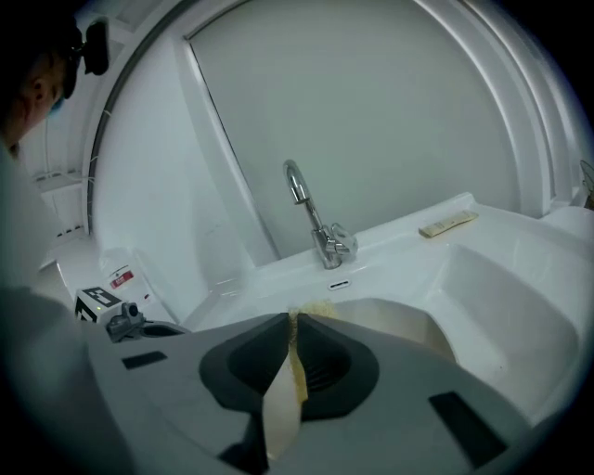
I'd like to know which is nearer the camera: the surface at (391, 276) or the surface at (303, 192). -> The surface at (303, 192)
Estimate, in the real 3D scene, the distance from the surface at (329, 253) to the pan near (399, 320). (in centimetres) No need to be exact. -> 21 cm
Which one is deeper in the image, the pan near (399, 320) or the surface at (329, 253)? -> The surface at (329, 253)
Estimate depth: the surface at (254, 160). (in centimetres) No need to be exact. -> 51 cm
Could you check if the surface at (209, 275) is closer to the camera than 20 cm? (Y/N) -> N
Work out how far the surface at (238, 133) is from the camera's viewpoint. (in centimetres) No need to be exact. -> 48 cm
Estimate how far from the lens the surface at (229, 286) is. (in centimetres) No need to be exact. -> 47 cm
